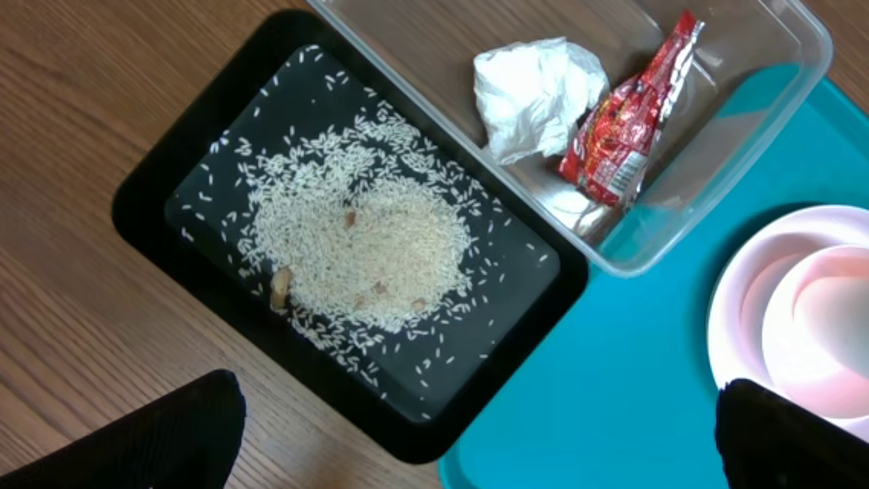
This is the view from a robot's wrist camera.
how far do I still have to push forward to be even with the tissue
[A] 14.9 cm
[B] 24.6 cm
[B]
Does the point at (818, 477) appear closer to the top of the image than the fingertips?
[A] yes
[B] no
[B]
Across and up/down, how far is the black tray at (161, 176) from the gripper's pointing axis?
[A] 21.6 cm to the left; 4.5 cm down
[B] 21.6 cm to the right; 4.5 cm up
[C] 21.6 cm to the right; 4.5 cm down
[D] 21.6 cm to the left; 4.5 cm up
[A]
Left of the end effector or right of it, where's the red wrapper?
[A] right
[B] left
[A]
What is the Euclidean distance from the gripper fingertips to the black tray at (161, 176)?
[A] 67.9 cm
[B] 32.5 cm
[B]
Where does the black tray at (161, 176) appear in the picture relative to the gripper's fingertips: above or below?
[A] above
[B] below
[A]
